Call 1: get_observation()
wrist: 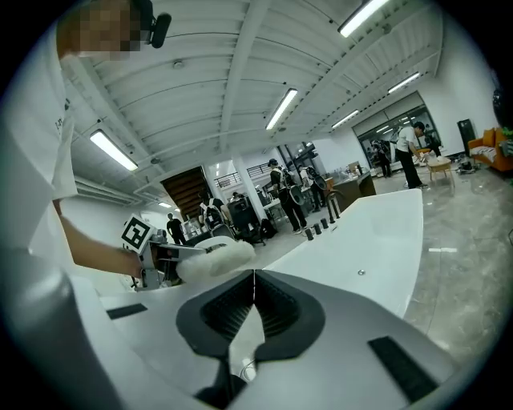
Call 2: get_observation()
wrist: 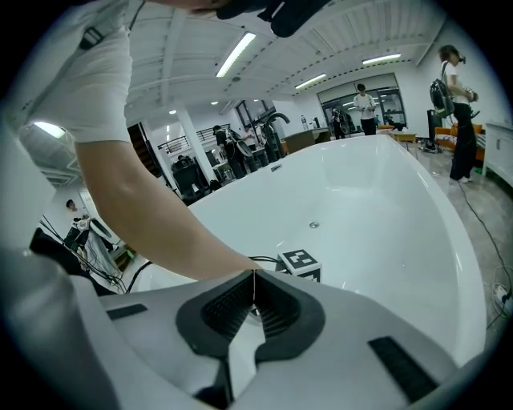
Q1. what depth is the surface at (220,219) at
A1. 0.55m

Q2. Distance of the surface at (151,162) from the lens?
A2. 2.69m

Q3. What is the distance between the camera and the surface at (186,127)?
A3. 2.28m

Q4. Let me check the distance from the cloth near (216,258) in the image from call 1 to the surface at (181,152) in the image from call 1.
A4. 3.10m

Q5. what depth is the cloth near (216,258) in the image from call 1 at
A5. 0.25m

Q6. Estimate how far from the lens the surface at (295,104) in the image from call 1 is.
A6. 2.34m

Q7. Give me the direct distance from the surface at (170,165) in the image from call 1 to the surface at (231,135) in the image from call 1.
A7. 1.68m

